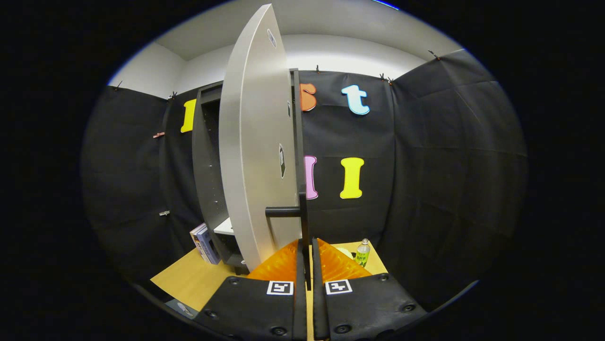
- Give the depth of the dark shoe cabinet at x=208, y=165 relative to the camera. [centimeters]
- Close to 51.0 cm.
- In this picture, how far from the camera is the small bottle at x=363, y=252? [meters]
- That's 0.568 m.
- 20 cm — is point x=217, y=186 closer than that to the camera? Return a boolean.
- False
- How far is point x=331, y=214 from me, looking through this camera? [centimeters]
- It's 102.6 cm away.
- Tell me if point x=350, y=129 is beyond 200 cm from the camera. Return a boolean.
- False
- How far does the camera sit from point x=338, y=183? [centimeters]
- Its depth is about 99.3 cm.
